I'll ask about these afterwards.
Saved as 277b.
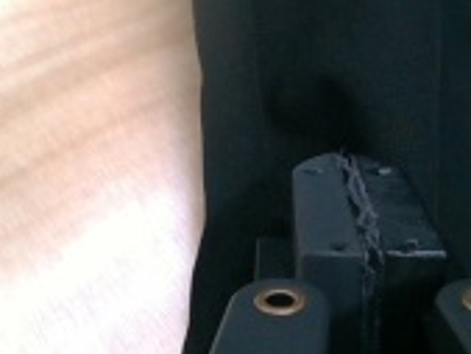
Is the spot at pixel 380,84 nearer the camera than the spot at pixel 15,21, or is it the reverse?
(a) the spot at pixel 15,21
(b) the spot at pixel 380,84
b

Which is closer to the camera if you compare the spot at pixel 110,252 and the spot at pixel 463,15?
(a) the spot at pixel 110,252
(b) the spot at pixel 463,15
a

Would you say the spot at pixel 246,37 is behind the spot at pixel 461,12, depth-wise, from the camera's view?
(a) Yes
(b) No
b

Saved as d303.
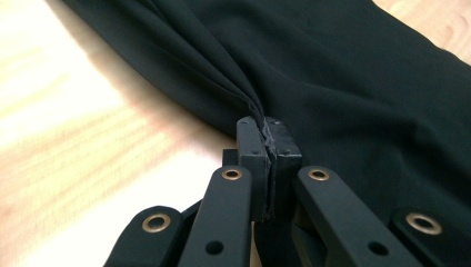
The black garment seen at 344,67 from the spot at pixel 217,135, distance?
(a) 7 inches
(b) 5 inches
b

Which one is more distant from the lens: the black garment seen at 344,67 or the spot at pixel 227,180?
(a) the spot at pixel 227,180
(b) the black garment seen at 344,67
b

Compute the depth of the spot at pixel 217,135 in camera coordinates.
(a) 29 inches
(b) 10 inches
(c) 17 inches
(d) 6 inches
d

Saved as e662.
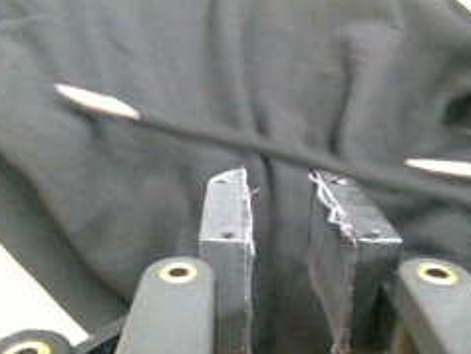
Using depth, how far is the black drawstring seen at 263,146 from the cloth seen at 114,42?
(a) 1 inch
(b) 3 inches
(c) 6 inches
b

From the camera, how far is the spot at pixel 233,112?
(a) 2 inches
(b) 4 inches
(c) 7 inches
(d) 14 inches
c

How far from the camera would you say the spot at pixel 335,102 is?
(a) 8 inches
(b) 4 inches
a

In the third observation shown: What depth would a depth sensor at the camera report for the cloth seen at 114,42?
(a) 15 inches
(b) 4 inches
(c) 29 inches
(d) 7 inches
d

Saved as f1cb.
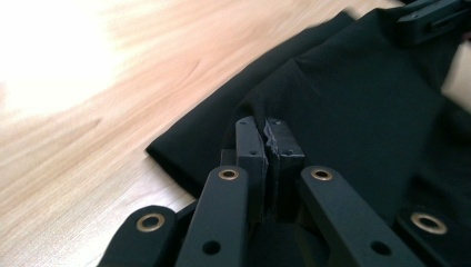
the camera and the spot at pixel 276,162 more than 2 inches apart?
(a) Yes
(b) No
a

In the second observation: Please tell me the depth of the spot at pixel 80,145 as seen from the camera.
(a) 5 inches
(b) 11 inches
a

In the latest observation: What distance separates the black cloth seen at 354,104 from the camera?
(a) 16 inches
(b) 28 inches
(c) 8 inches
c

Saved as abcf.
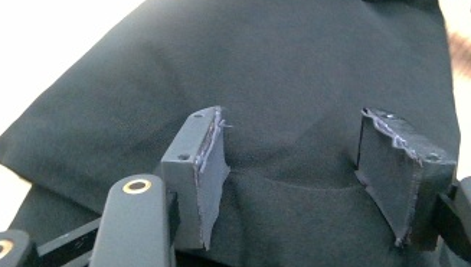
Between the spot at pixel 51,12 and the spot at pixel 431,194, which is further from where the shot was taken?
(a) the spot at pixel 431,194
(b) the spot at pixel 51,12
b

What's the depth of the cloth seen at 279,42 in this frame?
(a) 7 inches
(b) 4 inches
a

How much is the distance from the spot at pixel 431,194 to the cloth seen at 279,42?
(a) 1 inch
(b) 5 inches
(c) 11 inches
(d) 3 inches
b

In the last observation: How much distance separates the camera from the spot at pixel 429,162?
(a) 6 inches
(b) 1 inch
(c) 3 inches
c

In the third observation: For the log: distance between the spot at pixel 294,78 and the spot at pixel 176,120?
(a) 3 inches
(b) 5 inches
a

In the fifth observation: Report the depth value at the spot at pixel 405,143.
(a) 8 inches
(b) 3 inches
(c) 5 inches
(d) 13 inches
b

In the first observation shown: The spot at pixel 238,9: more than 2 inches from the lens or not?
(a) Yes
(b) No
a

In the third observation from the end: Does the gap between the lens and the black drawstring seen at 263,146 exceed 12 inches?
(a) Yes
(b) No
b

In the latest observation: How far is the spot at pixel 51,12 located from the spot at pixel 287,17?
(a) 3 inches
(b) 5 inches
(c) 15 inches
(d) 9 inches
b

